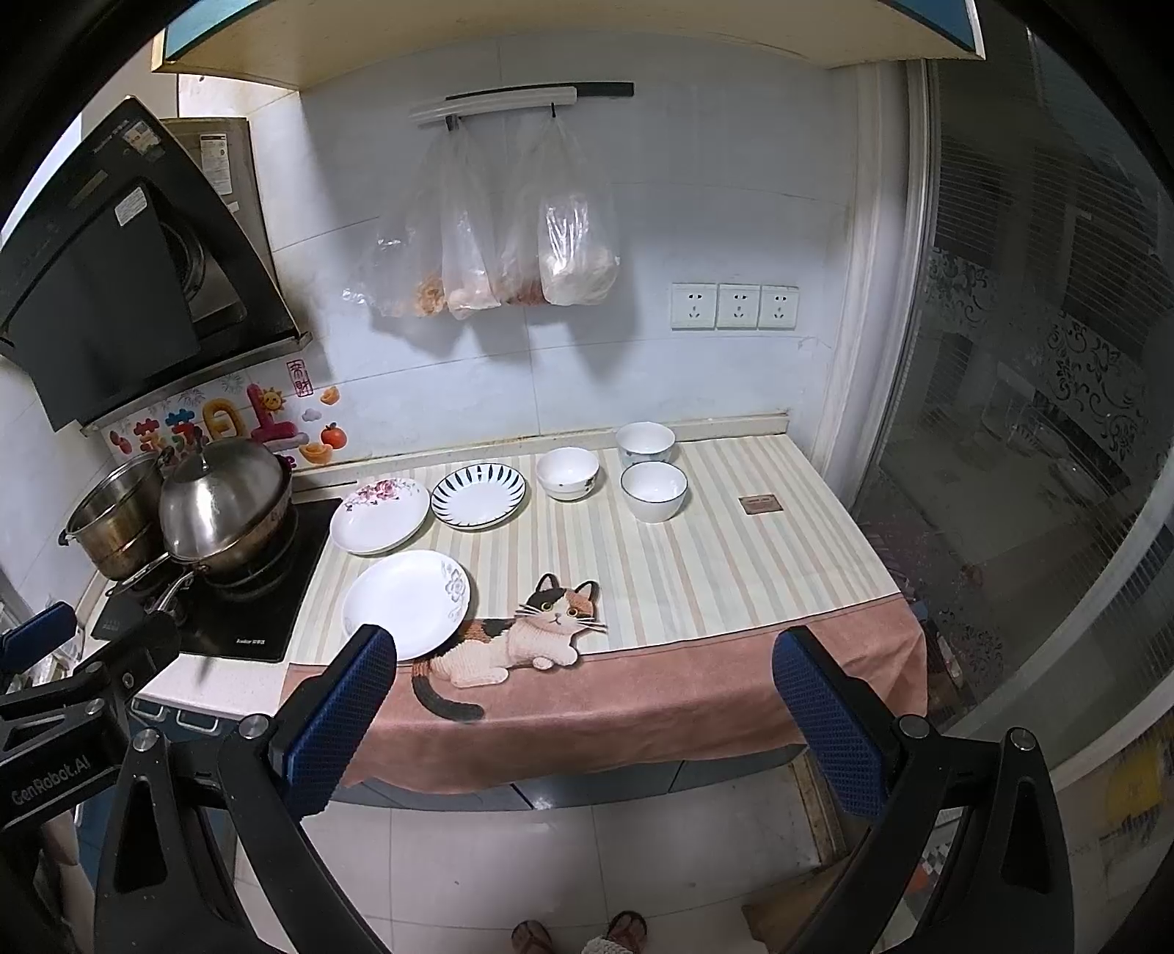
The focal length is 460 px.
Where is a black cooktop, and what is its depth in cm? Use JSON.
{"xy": [254, 630], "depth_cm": 60.3}
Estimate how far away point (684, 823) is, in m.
0.974
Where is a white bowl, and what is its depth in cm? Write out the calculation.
Pixel: (654, 485)
Edges: (624, 492), (685, 492)
Apparent size = 685 - 624 = 61 px
Actual size ≈ 10.4 cm
Distance from the camera = focal length * actual size / apparent size = 460 * 10.4 / 61 = 78.4 cm
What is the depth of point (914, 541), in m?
0.750
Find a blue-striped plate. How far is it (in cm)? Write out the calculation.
Pixel: (478, 494)
Edges: (437, 516), (521, 474)
Apparent size = sqrt((521 - 437)^2 + (516 - 474)^2) = 94 px
Actual size ≈ 18.0 cm
Distance from the camera = focal length * actual size / apparent size = 460 * 18.0 / 94 = 88.1 cm
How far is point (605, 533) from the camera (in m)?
0.757
